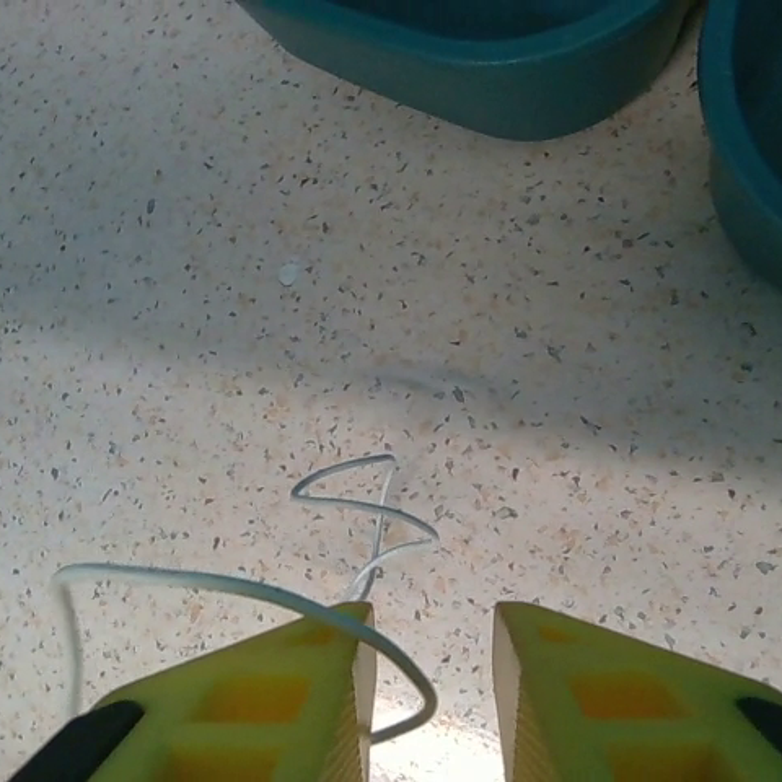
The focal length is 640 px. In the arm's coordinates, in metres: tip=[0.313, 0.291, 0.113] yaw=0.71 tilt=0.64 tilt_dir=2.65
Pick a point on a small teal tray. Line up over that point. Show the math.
Small teal tray: at (507, 69)
Going straight down, the gripper lands at: (519, 555)
Offset right in the image ≈ 0.009 m
Offset up in the image ≈ 0.110 m
Image right, in the arm's axes = (cos(yaw), sin(yaw)) = (cos(0.71), sin(0.71)) = (0.758, 0.652)
Image up, in the arm's axes = (-sin(yaw), cos(yaw)) = (-0.652, 0.758)
Move = offset right × image right + offset up × image up = 0.009 × (0.758, 0.652) + 0.110 × (-0.652, 0.758) = (-0.065, 0.089) m
New position = tip + move = (0.313, 0.291) + (-0.065, 0.089) = (0.248, 0.380) m
Length of the move = √((-0.065)² + 0.089²) = 0.110 m
Already lined up (within 0.02 m)? 0.110 ≥ 0.02, so no
